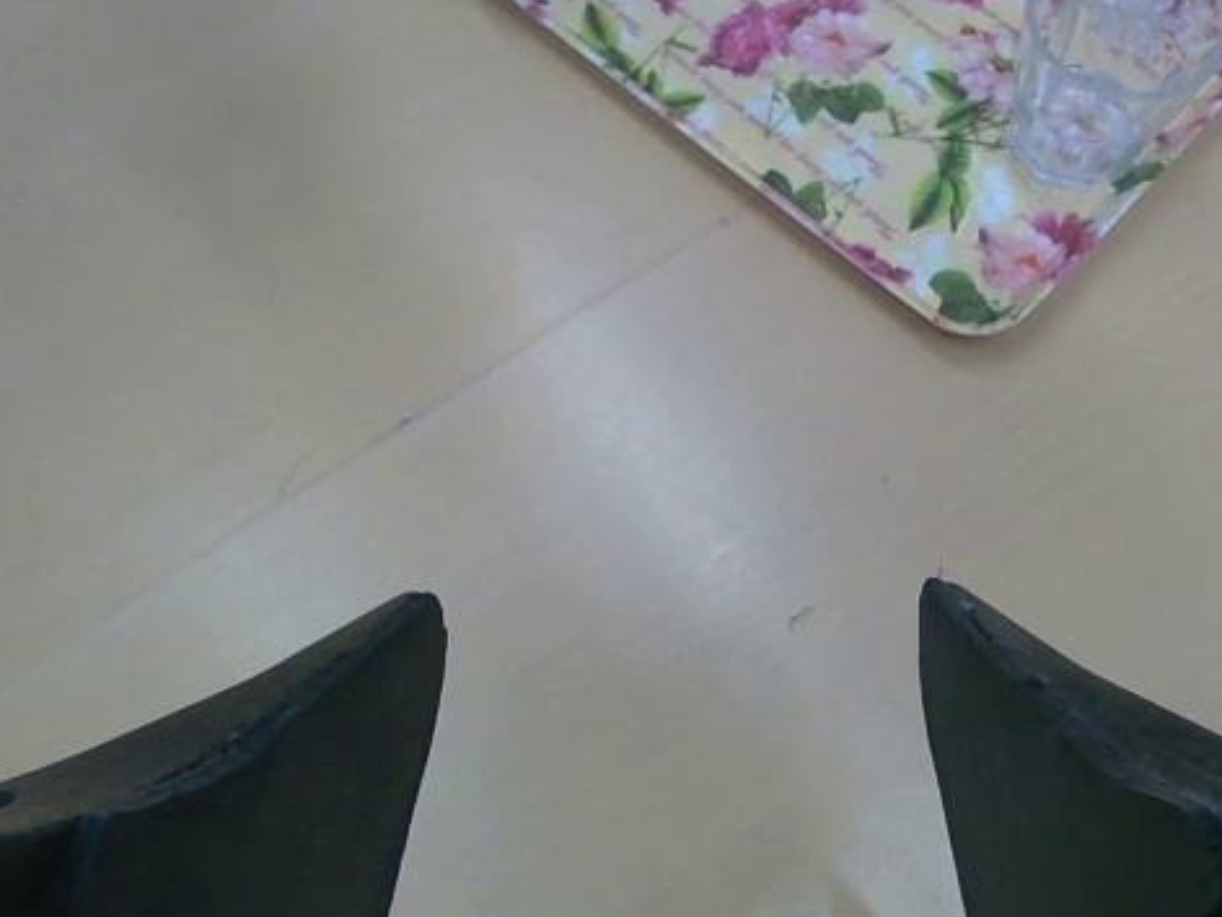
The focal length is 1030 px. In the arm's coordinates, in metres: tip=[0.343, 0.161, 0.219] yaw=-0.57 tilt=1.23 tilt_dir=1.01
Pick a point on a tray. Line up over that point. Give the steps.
Tray: at (840, 84)
Going straight down, the gripper lands at: (732, 746)
Offset right in the image ≈ 0.047 m
Offset up in the image ≈ 0.245 m
Image right, in the arm's axes = (cos(yaw), sin(yaw)) = (cos(-0.57), sin(-0.57)) = (0.842, -0.540)
Image up, in the arm's axes = (-sin(yaw), cos(yaw)) = (0.540, 0.842)
Move = offset right × image right + offset up × image up = 0.047 × (0.842, -0.540) + 0.245 × (0.540, 0.842) = (0.172, 0.181) m
Target = tip + move = (0.343, 0.161) + (0.172, 0.181) = (0.515, 0.342) m
Length of the move = √(0.172² + 0.181²) = 0.250 m
Lined up before moving (within 0.02 m)? 0.250 ≥ 0.02, so no
